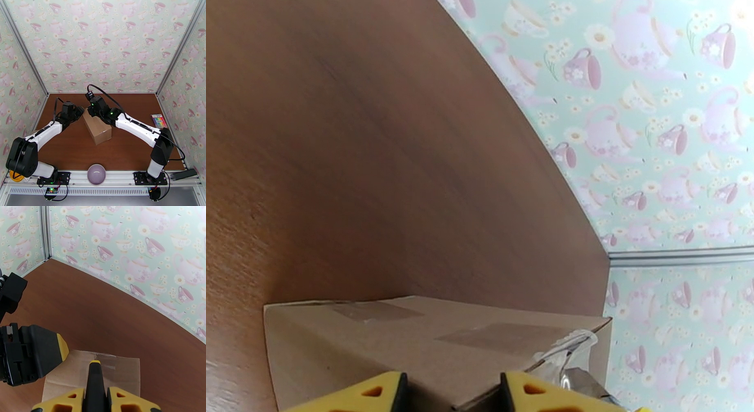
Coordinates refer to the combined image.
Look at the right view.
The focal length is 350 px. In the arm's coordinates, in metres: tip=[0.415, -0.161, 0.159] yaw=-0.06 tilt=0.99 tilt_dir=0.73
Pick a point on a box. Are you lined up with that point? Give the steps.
Box: at (416, 345)
Where the gripper would land if lowered straight down: (461, 380)
Offset right in the image ≈ 0.015 m (measured parallel to the ground, though from here the point appears left of the landing spot)
Offset up in the image ≈ 0.002 m
Image right, in the arm's axes = (cos(yaw), sin(yaw)) = (cos(-0.06), sin(-0.06)) = (0.998, -0.060)
Image up, in the arm's axes = (-sin(yaw), cos(yaw)) = (0.060, 0.998)
Move = offset right × image right + offset up × image up = 0.015 × (0.998, -0.060) + 0.002 × (0.060, 0.998) = (0.015, 0.001) m
Target = tip + move = (0.415, -0.161) + (0.015, 0.001) = (0.430, -0.160) m
Distance to move = √(0.015² + 0.001²) = 0.015 m
Lined up (within 0.02 m)? 0.015 < 0.02, so yes
